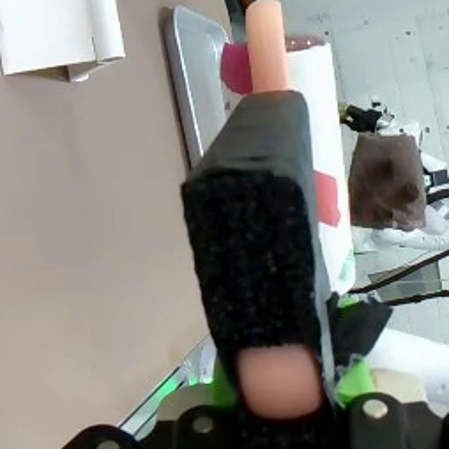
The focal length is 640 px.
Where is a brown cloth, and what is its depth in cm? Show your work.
Position in the image: (384, 184)
Edges: (387, 136), (387, 227)
Size in the image = 227 − 136 = 91 px
Actual size ≈ 14.3 cm
Distance = focal length × actual size / size in the image = 640 × 14.3 / 91 = 100.6 cm
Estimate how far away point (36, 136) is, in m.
0.554
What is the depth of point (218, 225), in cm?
9.7
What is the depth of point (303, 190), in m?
0.095
